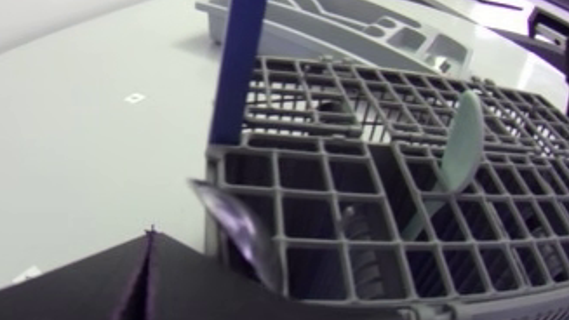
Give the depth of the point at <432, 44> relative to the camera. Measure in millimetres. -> 556 mm
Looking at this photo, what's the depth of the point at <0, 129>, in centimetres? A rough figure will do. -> 30 cm
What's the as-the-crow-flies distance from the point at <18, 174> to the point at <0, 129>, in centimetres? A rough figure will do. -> 8 cm
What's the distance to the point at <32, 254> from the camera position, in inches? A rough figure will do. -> 8 in
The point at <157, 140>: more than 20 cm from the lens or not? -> yes
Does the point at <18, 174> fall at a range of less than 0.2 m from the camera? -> no
